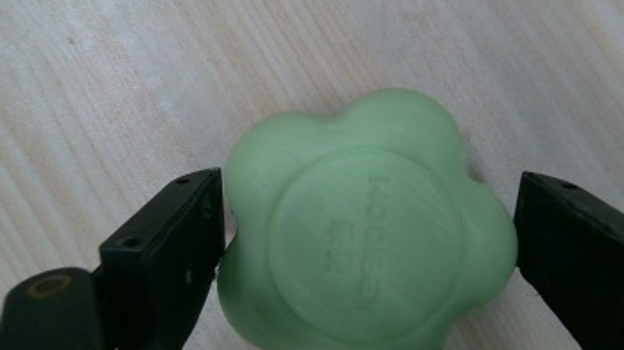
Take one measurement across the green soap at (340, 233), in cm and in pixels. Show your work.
True span ~ 5.7 cm
Opposite edges: (235, 233), (515, 233)
Apparent span = 515 - 235 = 280 px
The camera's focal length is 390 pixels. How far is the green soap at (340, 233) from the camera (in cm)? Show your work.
Distance from the camera = focal length * true span / apparent span = 390 * 5.7 / 280 = 7.9 cm
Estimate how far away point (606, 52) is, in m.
0.111
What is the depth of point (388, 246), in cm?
7.6
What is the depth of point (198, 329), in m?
0.113
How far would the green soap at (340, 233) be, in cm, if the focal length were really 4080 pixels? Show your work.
Distance from the camera = focal length * true span / apparent span = 4080 * 5.7 / 280 = 83.1 cm
